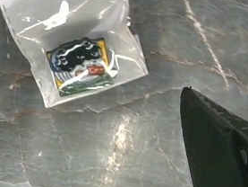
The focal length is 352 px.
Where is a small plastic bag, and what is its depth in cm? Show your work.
Location: (73, 19)
Opposite edges: (15, 40), (128, 1)
Size in the image = sqrt((128 - 15)^2 + (40 - 1)^2) = 120 px
Physical size ≈ 4.9 cm
Depth = focal length * physical size / size in the image = 352 * 4.9 / 120 = 14.4 cm
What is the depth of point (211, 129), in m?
0.11
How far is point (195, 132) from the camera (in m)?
0.13
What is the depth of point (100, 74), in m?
0.16
